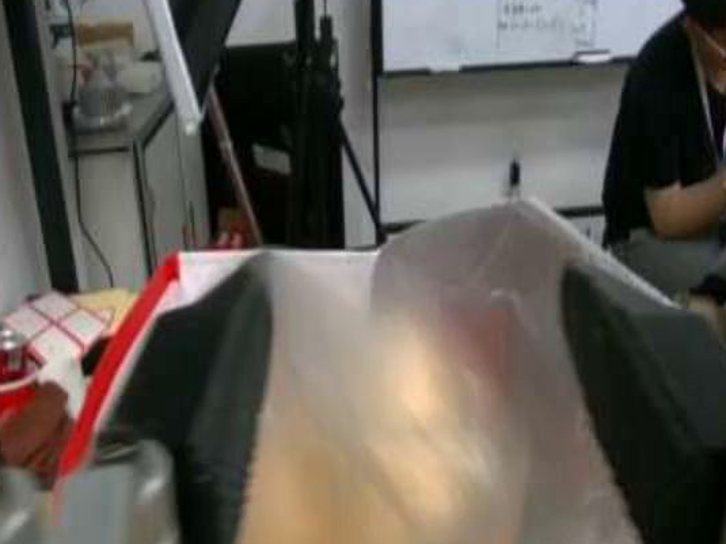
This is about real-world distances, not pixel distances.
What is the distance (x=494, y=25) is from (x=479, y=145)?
0.453 m

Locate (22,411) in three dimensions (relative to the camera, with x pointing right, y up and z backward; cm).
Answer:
(-54.2, -16.7, -104.2)

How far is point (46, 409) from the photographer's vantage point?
3.421ft

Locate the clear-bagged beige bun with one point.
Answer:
(387, 465)

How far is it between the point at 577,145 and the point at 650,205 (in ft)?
3.634

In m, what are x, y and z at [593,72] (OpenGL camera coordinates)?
(0.943, 0.612, -2.687)

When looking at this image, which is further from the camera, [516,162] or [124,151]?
[516,162]

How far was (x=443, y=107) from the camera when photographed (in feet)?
8.819

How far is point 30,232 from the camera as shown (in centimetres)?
127.4

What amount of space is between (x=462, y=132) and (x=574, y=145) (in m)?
0.492

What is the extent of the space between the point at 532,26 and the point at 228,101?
116.7 cm

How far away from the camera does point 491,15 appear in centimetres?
238.9

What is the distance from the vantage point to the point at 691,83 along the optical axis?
1628mm

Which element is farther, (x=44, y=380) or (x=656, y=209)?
(x=656, y=209)

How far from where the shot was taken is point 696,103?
1637 millimetres

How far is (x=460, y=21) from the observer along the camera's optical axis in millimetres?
2381

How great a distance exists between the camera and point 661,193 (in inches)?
66.92

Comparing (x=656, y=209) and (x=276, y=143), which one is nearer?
(x=656, y=209)
